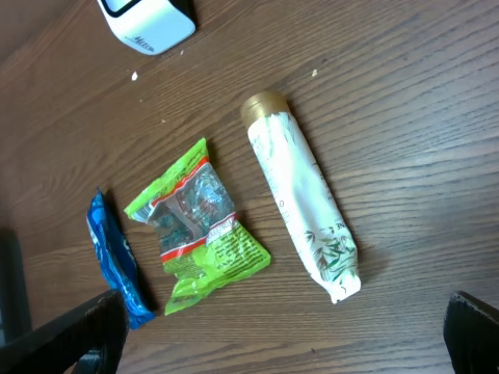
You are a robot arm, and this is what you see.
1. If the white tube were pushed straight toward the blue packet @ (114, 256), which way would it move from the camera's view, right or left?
Left.
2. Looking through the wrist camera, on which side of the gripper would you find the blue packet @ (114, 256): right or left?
Left.
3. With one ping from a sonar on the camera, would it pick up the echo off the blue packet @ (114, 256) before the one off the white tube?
No.
